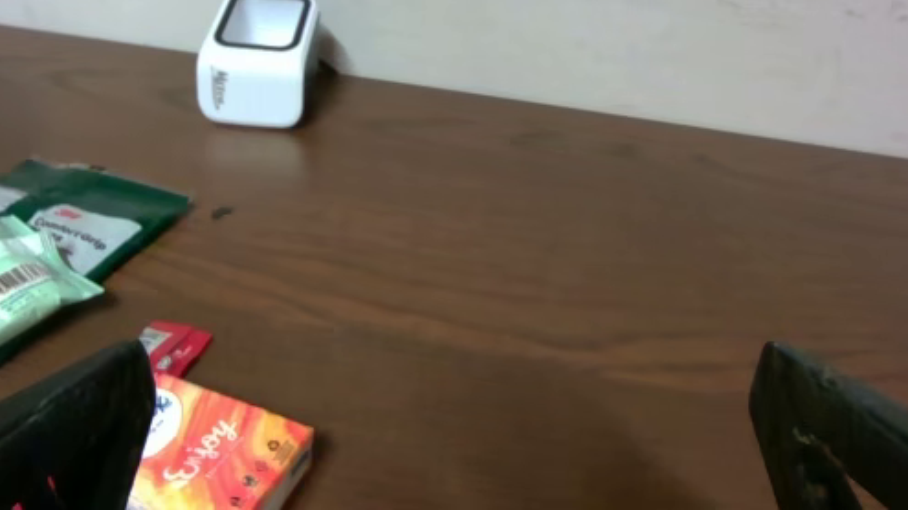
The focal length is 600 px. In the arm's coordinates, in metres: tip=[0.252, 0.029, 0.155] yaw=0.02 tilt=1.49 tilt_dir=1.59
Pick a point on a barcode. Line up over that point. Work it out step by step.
Barcode: at (30, 272)
Where the gripper would land: below the image
Error right in the image ≈ -0.202 m
Error up in the image ≈ 0.164 m
Image right, in the arm's axes = (cos(yaw), sin(yaw)) = (cos(0.02), sin(0.02)) = (1.000, 0.020)
Image up, in the arm's axes = (-sin(yaw), cos(yaw)) = (-0.020, 1.000)
Move = error right * image right + error up * image up = -0.202 * (1.000, 0.020) + 0.164 * (-0.020, 1.000) = (-0.205, 0.160) m
New position = tip + move = (0.252, 0.029) + (-0.205, 0.160) = (0.047, 0.189) m
Length of the move = sqrt((-0.205)^2 + 0.160^2) = 0.260 m
Lined up already (within 0.02 m)? 0.260 >= 0.02, so no
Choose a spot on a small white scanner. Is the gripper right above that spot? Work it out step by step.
Small white scanner: at (257, 54)
Where the gripper would land: below the image
Error right in the image ≈ -0.152 m
Error up in the image ≈ 0.402 m
Image right, in the arm's axes = (cos(yaw), sin(yaw)) = (cos(0.02), sin(0.02)) = (1.000, 0.020)
Image up, in the arm's axes = (-sin(yaw), cos(yaw)) = (-0.020, 1.000)
Move = error right * image right + error up * image up = -0.152 * (1.000, 0.020) + 0.402 * (-0.020, 1.000) = (-0.160, 0.399) m
New position = tip + move = (0.252, 0.029) + (-0.160, 0.399) = (0.092, 0.428) m
Length of the move = sqrt((-0.160)^2 + 0.399^2) = 0.430 m
Lined up (within 0.02 m)? 0.430 >= 0.02, so no
